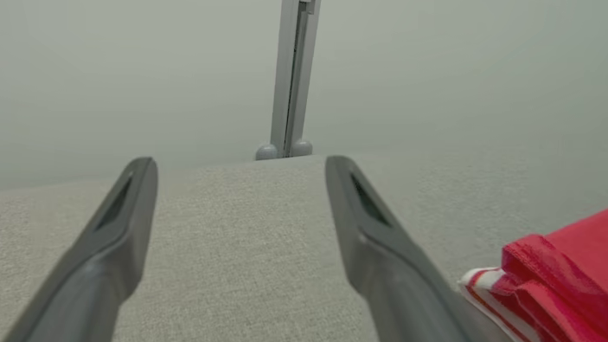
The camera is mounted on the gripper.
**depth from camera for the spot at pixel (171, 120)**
0.670 meters.

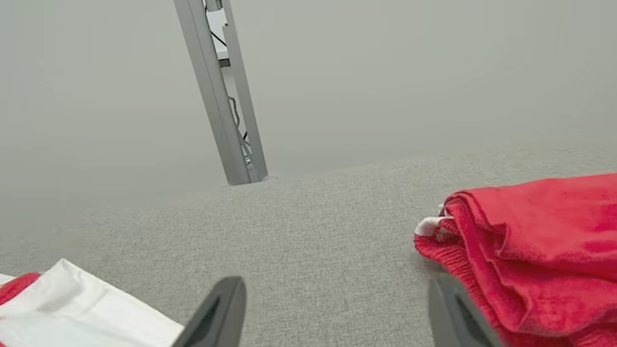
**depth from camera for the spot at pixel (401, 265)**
0.270 meters.

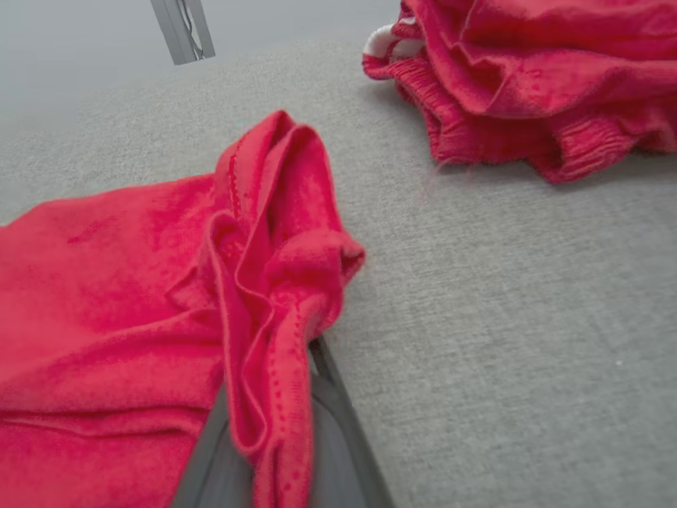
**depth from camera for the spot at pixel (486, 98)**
0.145 meters.

